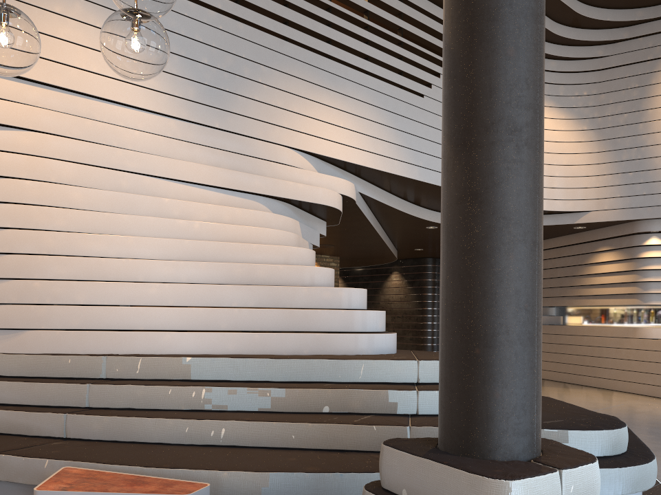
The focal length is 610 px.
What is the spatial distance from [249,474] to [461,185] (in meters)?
1.92

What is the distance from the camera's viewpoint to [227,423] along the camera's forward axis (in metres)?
3.68

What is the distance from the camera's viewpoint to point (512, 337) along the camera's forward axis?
6.93 feet

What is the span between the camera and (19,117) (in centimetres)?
441

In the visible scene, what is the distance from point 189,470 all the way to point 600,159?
27.7ft

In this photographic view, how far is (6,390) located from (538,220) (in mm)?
3688

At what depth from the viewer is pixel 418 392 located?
393cm

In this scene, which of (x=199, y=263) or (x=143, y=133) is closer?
(x=199, y=263)

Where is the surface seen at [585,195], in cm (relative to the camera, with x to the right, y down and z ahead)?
(394, -79, 956)

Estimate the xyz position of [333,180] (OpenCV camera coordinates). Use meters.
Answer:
(0.04, -0.71, 6.56)

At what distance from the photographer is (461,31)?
2306 millimetres

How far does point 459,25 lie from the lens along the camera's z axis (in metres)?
2.32

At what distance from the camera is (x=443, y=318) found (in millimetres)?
2267

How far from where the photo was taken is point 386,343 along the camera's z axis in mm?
4702

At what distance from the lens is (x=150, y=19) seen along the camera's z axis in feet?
4.98

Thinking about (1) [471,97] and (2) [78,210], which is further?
(2) [78,210]

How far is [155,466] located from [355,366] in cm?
153

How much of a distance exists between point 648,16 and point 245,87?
666 centimetres

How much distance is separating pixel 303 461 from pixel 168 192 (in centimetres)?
273

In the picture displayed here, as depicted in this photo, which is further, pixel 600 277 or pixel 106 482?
pixel 600 277

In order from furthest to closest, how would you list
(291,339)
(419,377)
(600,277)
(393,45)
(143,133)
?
1. (600,277)
2. (393,45)
3. (143,133)
4. (291,339)
5. (419,377)

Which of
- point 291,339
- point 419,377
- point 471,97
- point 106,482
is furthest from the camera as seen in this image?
point 291,339

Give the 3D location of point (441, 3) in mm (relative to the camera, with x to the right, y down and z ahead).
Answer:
(1416, -3103, 8151)
